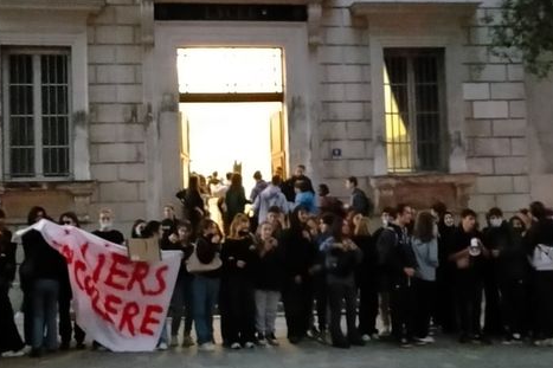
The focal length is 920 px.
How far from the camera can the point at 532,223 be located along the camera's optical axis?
13.0m

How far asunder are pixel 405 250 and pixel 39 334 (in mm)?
5062

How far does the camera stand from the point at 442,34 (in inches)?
749

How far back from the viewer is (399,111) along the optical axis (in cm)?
1922

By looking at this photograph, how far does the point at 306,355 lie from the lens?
38.4 ft

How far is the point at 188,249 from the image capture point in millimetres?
12715

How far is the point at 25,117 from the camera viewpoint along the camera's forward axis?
17.8m

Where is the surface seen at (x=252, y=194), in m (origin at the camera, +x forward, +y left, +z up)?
(17.53, 0.45, -0.20)

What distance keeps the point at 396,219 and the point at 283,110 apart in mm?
6054

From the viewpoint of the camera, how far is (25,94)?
17.8 m

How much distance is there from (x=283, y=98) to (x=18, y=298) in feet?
21.6

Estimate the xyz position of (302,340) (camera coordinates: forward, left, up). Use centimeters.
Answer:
(1298, -37, -221)

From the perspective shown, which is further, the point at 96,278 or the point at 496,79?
the point at 496,79

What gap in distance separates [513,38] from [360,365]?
322 inches

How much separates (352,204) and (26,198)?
617cm

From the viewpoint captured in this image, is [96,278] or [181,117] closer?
[96,278]

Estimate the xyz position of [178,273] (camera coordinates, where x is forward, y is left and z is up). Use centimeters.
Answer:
(1263, 135, -124)

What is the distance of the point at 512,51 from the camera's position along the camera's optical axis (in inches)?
746

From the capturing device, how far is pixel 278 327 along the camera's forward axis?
14.5 meters

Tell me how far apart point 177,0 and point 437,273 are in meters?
8.06

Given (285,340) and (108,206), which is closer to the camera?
(285,340)
